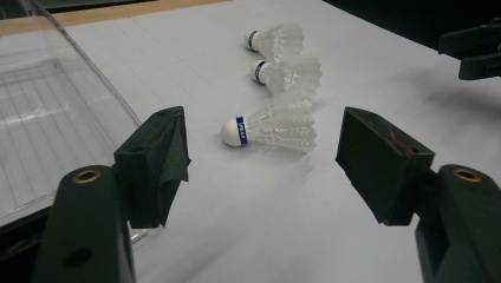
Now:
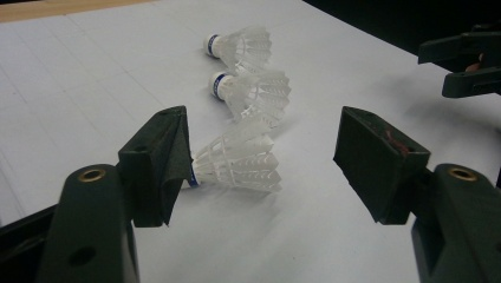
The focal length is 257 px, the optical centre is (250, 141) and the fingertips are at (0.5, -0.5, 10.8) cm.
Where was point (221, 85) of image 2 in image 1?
[262, 70]
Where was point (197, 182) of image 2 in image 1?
[247, 140]
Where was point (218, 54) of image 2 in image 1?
[257, 47]
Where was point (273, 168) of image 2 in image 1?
[310, 126]
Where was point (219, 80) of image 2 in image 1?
[260, 66]
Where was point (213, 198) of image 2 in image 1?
[258, 155]
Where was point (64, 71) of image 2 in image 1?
[134, 59]
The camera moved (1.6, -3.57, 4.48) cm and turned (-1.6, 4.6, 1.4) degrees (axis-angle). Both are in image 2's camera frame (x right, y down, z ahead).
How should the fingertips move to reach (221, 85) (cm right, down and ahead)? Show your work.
In image 1: (262, 70)
Lens distortion: small
Corrected for the turn = (262, 70) rotated by (1.6, -4.6, -1.4) degrees = (240, 62)
Shift in y = 62 - 85 = -23 px
Pixels from centre = 62 - 141 = -79 px
Depth = (focal length * move down - pixels from centre * move ahead) / shift = (257 * (-3.57) - (-79) * 4.48) / (-23) = (-917.49 - (-353.92)) / (-23) = -563.57 / (-23) = 24.5 cm
Right of the camera = (x - centre x) * depth / focal length = (221 - 250) * 24.5 / 257 = -2.8 cm
Down from the camera = (y - centre y) * depth / focal length = (85 - 141) * 24.5 / 257 = -5.3 cm
Offset = (right, down, depth) - fingertips = (-2.8, -5.3, 24.5) - (0.5, -0.5, 10.8) = (-3.3, -4.8, 13.7) cm
Between the fingers? no
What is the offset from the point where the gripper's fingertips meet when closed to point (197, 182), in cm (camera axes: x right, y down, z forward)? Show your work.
In image 1: (247, 140)
Lens distortion: small
Corrected for the turn = (247, 140) rotated by (1.6, -4.6, -1.4) degrees = (226, 133)
Shift in y = 133 - 182 = -49 px
Pixels from centre = 133 - 141 = -8 px
Depth = (focal length * move down - pixels from centre * move ahead) / shift = (257 * (-3.57) - (-8) * 4.48) / (-49) = (-917.49 - (-35.84)) / (-49) = -881.65 / (-49) = 18.0 cm
Right of the camera = (x - centre x) * depth / focal length = (197 - 250) * 18.0 / 257 = -3.7 cm
Down from the camera = (y - centre y) * depth / focal length = (182 - 141) * 18.0 / 257 = 2.9 cm
Offset = (right, down, depth) - fingertips = (-3.7, 2.9, 18.0) - (0.5, -0.5, 10.8) = (-4.2, 3.4, 7.2) cm
Between the fingers? no
